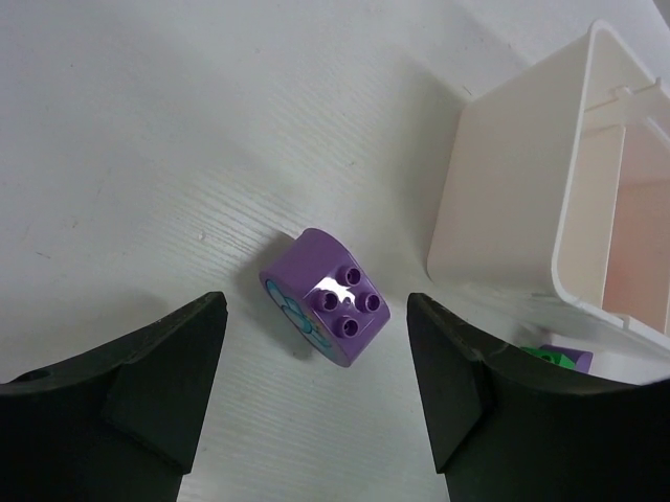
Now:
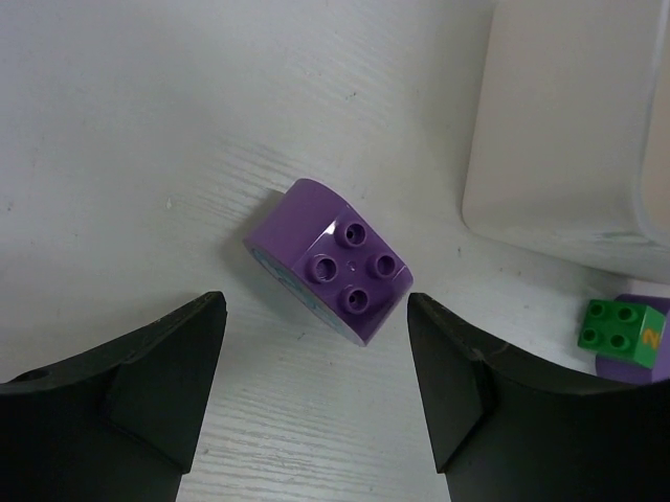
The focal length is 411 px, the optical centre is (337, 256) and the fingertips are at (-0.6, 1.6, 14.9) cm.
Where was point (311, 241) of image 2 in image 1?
[320, 278]
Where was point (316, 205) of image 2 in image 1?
[324, 250]
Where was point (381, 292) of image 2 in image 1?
[368, 323]
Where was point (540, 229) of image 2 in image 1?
[488, 286]
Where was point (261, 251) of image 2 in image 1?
[276, 282]
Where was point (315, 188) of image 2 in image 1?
[323, 237]
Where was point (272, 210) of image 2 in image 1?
[286, 250]
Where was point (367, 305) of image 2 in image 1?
[357, 333]
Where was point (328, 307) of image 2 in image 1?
[326, 331]
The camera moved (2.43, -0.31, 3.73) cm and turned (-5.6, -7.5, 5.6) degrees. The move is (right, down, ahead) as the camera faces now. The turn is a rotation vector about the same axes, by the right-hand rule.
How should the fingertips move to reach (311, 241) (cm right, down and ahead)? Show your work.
Same point in image 1: (320, 278)
Lens distortion: small
With the camera's turn undone = (320, 278) rotated by (5.6, 7.5, -5.6) degrees = (374, 237)
Disparity in x = 374 - 311 = 63 px
Pixels from centre = 374 - 337 = 37 px
Depth = (focal length * move right - pixels from centre * move ahead) / disparity = (411 * 2.43 - 37 * 3.73) / 63 = (998.73 - 138.01) / 63 = 860.72 / 63 = 13.7 cm
Right of the camera = (x - centre x) * depth / focal length = (311 - 337) * 13.7 / 411 = -0.9 cm
Down from the camera = (y - centre y) * depth / focal length = (241 - 256) * 13.7 / 411 = -0.5 cm
Offset = (right, down, depth) - fingertips = (-0.9, -0.5, 13.7) - (-0.6, 1.6, 14.9) = (-0.3, -2.1, -1.2) cm
Would the fingertips close on that exact spot? no
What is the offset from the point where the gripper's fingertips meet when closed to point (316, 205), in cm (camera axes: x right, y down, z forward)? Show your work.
Same point in image 1: (324, 250)
Lens distortion: small
With the camera's turn undone = (324, 250) rotated by (5.6, 7.5, -5.6) degrees = (375, 208)
Disparity in x = 375 - 316 = 59 px
Pixels from centre = 375 - 337 = 38 px
Depth = (focal length * move right - pixels from centre * move ahead) / disparity = (411 * 2.43 - 38 * 3.73) / 59 = (998.73 - 141.74) / 59 = 856.99 / 59 = 14.5 cm
Right of the camera = (x - centre x) * depth / focal length = (316 - 337) * 14.5 / 411 = -0.7 cm
Down from the camera = (y - centre y) * depth / focal length = (205 - 256) * 14.5 / 411 = -1.8 cm
Offset = (right, down, depth) - fingertips = (-0.7, -1.8, 14.5) - (-0.6, 1.6, 14.9) = (-0.1, -3.4, -0.4) cm
Would the fingertips close on that exact spot? no
